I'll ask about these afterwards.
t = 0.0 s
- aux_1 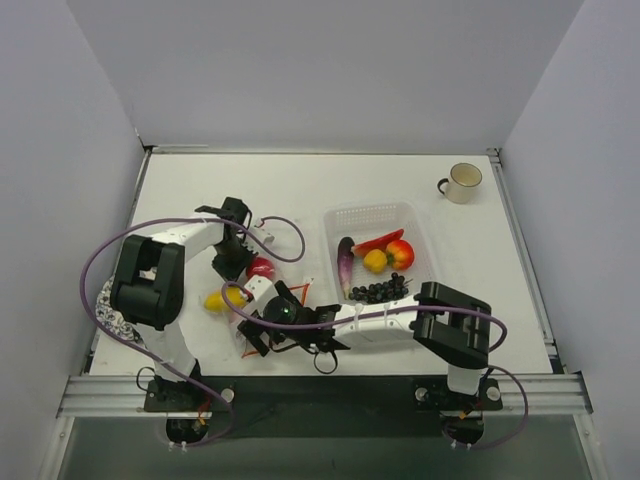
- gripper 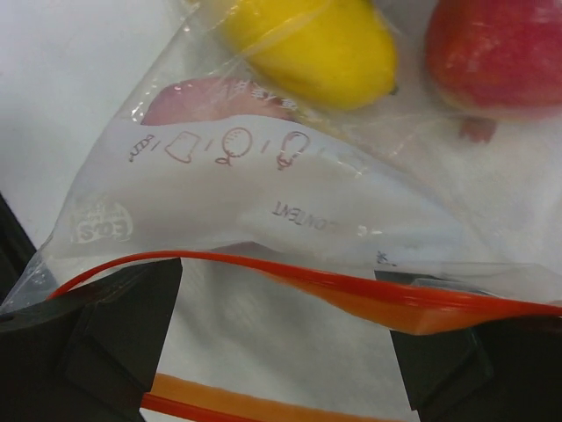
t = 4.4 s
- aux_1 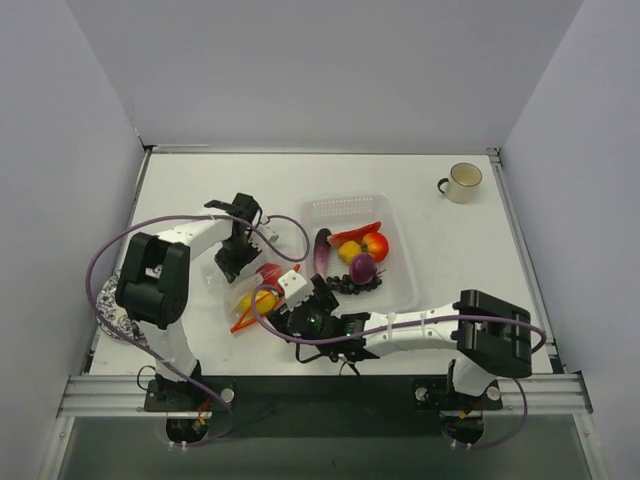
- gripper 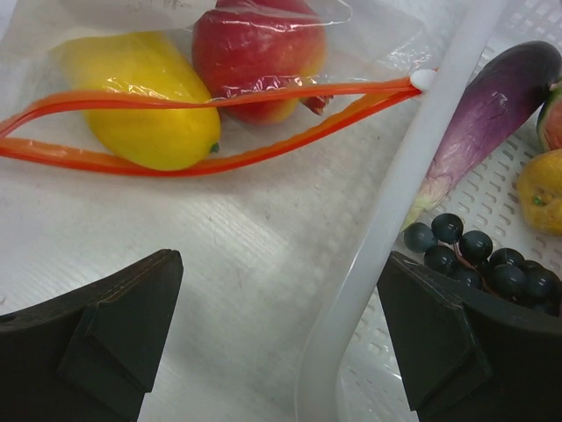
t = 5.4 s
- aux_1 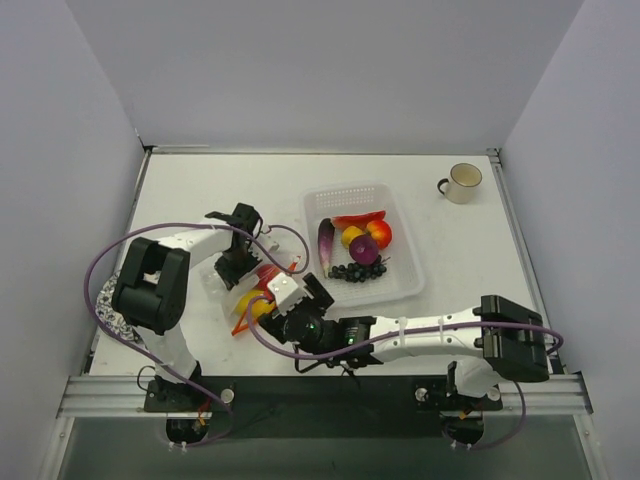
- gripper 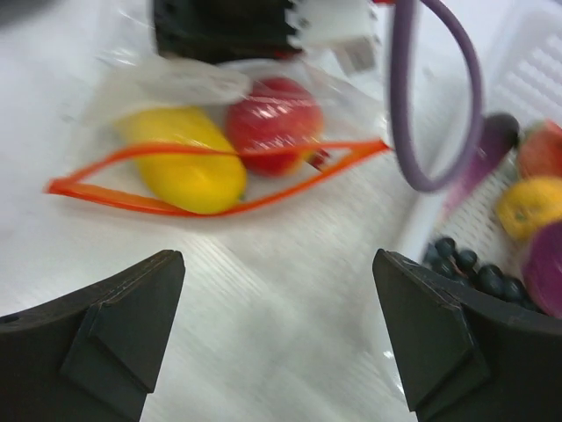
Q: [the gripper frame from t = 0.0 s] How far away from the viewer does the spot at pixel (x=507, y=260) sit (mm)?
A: approximately 175 millimeters
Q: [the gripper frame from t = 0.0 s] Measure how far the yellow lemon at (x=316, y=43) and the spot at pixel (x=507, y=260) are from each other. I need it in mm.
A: approximately 142 millimeters
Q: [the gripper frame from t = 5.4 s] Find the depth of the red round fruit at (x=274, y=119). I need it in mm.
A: approximately 244 millimeters
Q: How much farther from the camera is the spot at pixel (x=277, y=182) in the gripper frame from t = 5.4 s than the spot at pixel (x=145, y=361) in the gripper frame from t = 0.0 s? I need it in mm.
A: 183 millimeters
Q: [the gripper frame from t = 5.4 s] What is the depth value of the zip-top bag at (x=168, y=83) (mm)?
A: approximately 223 millimeters
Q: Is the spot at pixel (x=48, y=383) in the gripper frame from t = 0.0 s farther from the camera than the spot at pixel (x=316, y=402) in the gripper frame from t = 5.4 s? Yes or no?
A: no
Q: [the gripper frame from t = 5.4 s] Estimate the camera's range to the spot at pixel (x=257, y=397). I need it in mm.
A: approximately 246 millimeters
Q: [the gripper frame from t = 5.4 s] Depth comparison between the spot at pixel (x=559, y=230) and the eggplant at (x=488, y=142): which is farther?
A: the eggplant at (x=488, y=142)
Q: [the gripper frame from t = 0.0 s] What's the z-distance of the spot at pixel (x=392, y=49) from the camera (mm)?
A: approximately 160 millimeters
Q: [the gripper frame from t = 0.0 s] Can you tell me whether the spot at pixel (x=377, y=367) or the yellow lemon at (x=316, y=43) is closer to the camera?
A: the yellow lemon at (x=316, y=43)
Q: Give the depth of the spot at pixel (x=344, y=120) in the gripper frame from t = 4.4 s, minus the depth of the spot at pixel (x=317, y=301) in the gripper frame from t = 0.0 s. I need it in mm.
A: 37 millimeters
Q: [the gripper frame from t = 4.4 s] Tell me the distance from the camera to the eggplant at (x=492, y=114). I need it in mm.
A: approximately 207 millimeters
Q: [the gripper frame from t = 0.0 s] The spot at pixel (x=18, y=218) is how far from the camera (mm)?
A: approximately 197 millimeters
